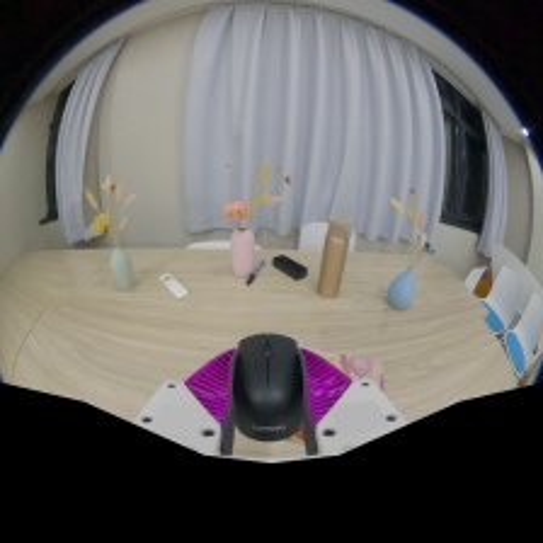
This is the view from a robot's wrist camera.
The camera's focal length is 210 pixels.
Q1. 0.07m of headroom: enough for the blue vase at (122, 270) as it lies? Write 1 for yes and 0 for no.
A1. 0

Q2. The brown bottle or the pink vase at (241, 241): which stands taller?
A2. The brown bottle

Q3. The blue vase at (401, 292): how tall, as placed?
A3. 0.111m

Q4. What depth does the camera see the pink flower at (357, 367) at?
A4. 0.371m

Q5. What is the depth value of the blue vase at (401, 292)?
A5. 0.503m

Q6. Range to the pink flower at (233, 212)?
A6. 0.519m

